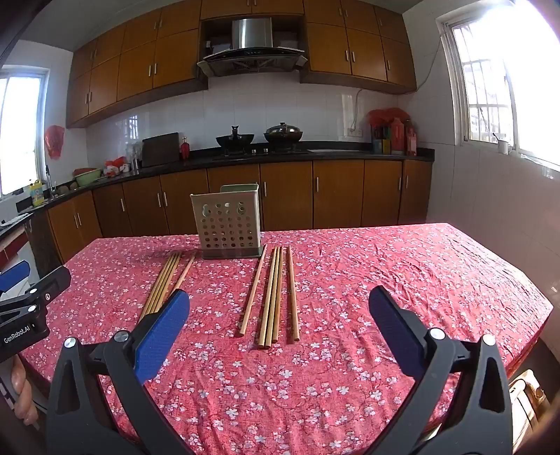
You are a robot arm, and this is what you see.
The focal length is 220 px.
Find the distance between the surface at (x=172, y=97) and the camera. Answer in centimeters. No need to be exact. 170 centimeters
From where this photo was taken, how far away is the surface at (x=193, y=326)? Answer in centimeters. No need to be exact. 27 centimeters
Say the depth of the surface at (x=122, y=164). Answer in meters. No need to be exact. 1.79 meters
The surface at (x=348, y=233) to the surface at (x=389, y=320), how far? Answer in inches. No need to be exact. 20 inches
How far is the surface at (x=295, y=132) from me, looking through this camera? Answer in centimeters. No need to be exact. 162 centimeters
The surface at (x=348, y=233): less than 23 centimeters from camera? no
